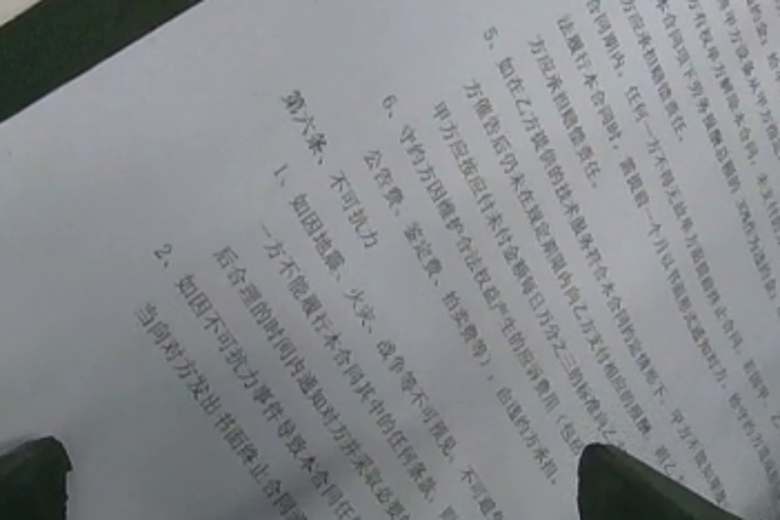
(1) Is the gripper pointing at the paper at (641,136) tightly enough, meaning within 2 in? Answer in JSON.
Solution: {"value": false}
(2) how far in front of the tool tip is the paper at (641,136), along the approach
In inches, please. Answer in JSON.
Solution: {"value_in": 3.3}
